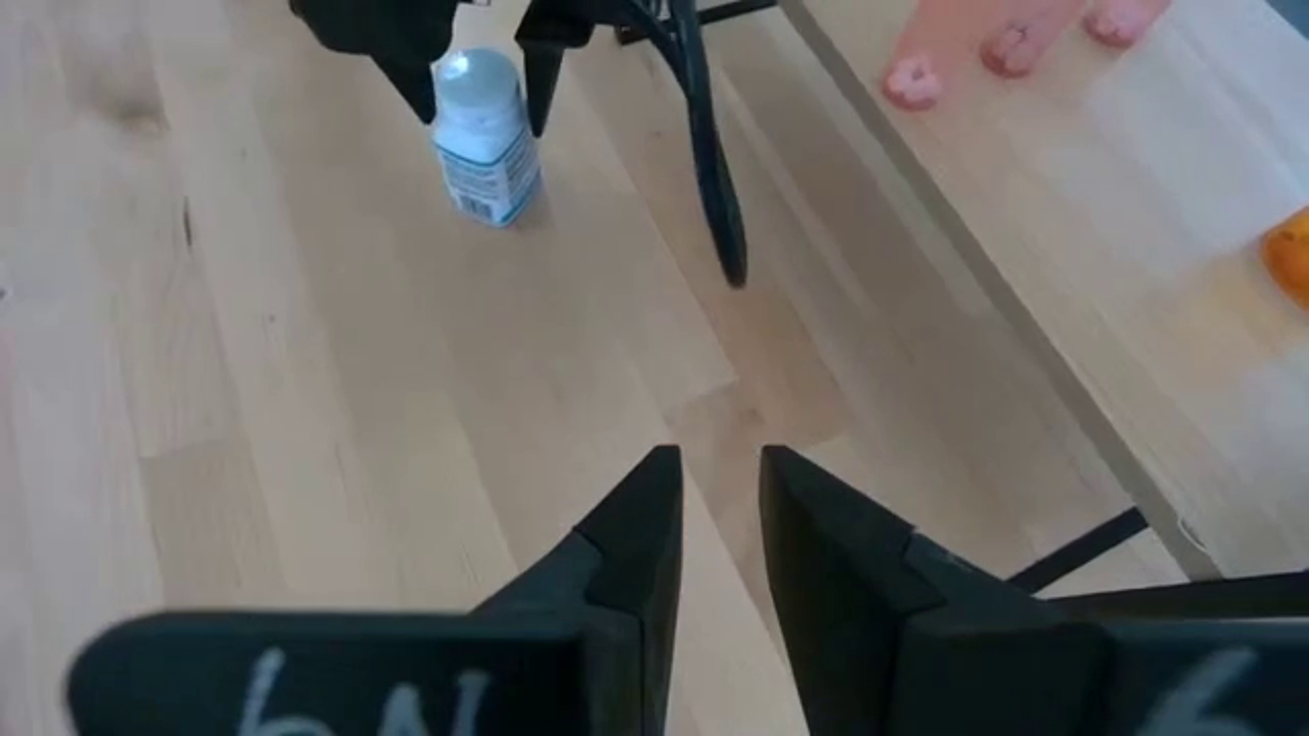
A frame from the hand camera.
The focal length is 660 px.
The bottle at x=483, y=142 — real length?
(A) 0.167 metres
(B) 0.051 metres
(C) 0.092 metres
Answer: (C) 0.092 metres
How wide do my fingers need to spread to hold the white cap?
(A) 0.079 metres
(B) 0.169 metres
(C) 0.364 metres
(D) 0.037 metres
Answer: (D) 0.037 metres
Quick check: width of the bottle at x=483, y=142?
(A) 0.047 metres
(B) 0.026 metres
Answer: (A) 0.047 metres
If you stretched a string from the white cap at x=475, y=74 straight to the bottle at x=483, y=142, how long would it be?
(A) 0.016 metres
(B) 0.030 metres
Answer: (B) 0.030 metres
